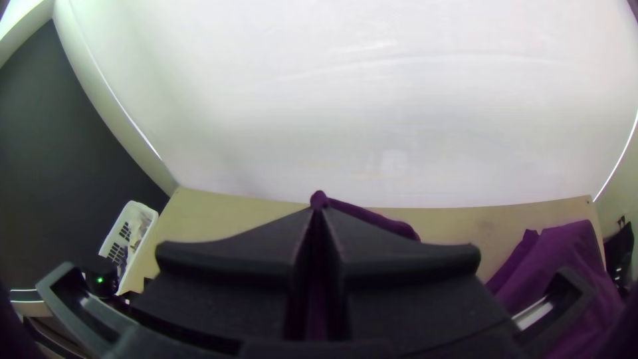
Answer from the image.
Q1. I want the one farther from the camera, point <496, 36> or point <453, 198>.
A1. point <453, 198>

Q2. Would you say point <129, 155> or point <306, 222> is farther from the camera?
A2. point <129, 155>

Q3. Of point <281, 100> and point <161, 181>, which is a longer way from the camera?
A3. point <161, 181>

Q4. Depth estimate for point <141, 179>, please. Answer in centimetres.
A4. 127.8

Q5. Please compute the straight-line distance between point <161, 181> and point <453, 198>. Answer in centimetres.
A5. 160.4

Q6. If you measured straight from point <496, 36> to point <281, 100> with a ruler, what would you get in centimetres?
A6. 43.0

